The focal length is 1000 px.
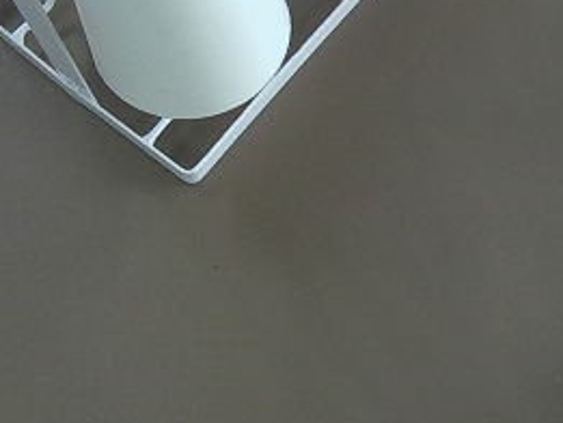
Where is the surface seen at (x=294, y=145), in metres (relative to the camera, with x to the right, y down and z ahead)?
(0.006, -0.030, 0.463)

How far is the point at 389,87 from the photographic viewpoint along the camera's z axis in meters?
0.469

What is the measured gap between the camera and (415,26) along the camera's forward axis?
0.477 metres

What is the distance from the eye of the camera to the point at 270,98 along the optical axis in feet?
1.538

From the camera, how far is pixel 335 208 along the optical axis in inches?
17.86

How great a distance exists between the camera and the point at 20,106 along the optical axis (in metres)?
0.473

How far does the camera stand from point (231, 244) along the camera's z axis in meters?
0.451

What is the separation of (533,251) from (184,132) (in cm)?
16.8

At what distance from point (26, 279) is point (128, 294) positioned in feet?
0.143

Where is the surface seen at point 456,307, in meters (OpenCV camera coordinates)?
(0.077, 0.043, 0.438)

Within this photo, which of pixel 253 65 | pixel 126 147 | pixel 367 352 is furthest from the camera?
pixel 126 147

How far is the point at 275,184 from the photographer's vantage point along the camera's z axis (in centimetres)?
45.8

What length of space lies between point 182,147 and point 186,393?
110 millimetres

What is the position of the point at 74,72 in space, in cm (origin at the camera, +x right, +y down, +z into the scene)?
(-8.8, -6.0, 44.5)

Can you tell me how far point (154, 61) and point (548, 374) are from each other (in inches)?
8.46

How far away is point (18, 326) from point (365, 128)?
174 millimetres

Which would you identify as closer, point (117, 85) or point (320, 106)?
point (117, 85)

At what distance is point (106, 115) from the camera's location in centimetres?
46.2

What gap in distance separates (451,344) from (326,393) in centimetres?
5.8

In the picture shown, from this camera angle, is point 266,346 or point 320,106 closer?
point 266,346

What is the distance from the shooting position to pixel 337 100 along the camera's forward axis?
468 mm

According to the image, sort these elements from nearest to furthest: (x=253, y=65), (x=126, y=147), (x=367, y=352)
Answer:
(x=253, y=65)
(x=367, y=352)
(x=126, y=147)
